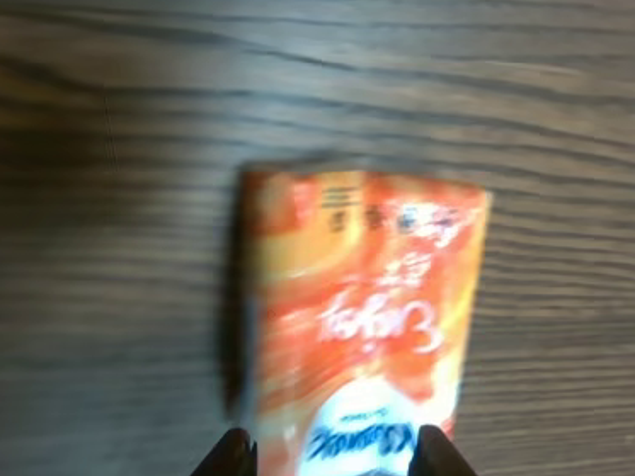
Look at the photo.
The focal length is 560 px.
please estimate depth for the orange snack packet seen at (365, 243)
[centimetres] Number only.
11.7
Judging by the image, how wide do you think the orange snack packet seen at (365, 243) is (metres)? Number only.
0.051
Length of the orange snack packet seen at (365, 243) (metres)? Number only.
0.071
